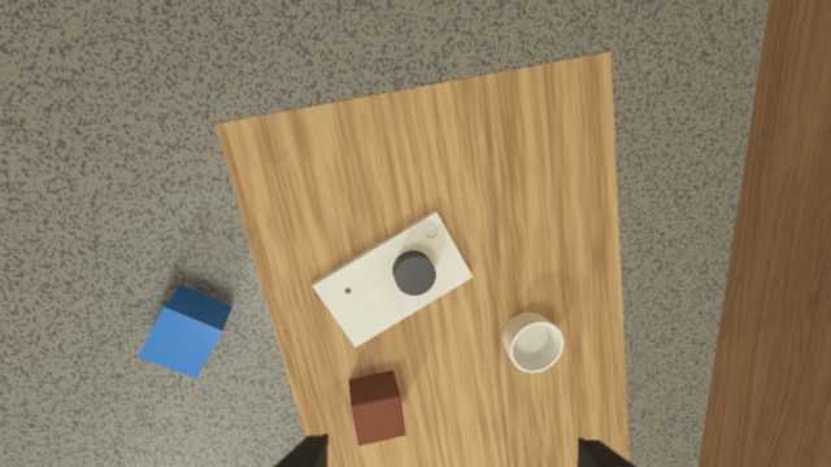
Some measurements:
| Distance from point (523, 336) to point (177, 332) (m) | 0.283 |
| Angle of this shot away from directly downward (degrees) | 19 |
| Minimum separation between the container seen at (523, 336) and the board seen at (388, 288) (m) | 0.059 |
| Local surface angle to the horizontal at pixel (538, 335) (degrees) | 0 |
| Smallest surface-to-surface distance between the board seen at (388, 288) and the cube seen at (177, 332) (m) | 0.065 |
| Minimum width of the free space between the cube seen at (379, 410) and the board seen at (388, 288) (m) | 0.032 |
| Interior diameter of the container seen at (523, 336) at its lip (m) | 0.044 |
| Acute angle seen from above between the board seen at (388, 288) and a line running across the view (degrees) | 29 |
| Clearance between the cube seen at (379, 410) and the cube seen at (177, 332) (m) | 0.114 |
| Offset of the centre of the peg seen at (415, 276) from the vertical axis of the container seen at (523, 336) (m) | 0.128 |
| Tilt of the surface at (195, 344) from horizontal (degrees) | 0 |
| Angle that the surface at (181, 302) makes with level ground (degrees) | 90 |
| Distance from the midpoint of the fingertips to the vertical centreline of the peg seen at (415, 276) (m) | 0.062 |
